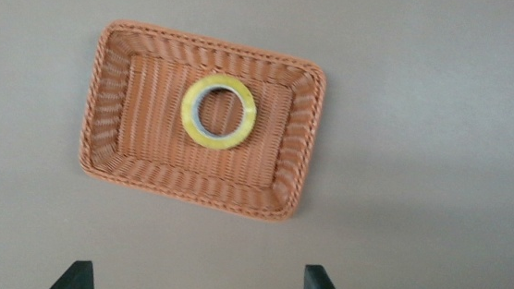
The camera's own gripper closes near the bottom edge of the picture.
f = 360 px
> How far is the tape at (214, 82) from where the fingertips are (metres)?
0.421 metres
